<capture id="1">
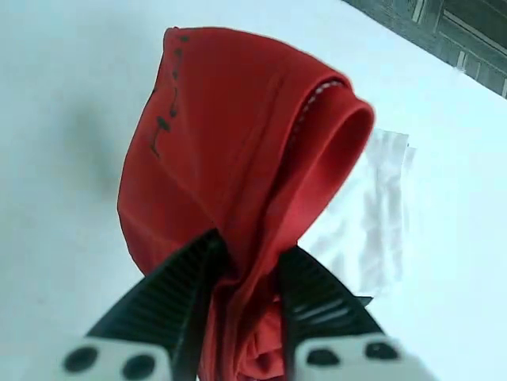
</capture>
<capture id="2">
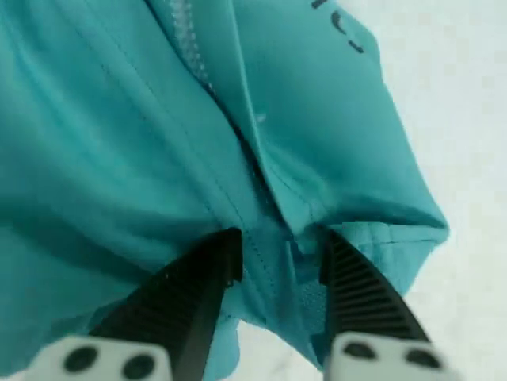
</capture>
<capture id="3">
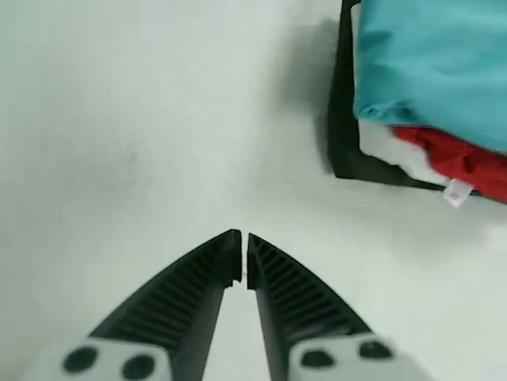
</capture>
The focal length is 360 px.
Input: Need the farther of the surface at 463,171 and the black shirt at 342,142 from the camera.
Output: The black shirt at 342,142
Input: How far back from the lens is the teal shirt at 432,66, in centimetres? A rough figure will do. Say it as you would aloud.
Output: Nineteen centimetres
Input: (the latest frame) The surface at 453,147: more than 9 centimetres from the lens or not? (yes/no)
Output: Yes
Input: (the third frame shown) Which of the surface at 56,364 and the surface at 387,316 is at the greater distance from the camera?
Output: The surface at 387,316
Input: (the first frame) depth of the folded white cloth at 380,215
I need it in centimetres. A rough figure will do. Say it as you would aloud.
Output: Thirty-five centimetres
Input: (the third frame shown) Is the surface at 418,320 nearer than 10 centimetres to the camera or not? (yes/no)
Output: No
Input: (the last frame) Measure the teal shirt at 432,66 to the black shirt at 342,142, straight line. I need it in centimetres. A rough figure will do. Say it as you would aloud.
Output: Eight centimetres
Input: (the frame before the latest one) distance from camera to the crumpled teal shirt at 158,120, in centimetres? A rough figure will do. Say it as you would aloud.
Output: Twelve centimetres
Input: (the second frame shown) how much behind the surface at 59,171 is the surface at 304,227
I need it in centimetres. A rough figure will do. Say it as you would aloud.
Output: Two centimetres
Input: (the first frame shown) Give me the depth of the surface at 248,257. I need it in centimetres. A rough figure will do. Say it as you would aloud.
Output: Eleven centimetres
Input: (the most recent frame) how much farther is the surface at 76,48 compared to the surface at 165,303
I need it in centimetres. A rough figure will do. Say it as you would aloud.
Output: Nineteen centimetres
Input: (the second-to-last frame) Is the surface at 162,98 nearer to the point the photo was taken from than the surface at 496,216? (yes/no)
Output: Yes
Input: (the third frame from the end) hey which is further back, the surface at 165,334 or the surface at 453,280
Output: The surface at 453,280
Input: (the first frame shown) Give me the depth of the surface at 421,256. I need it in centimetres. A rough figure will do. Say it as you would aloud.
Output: Thirty-six centimetres
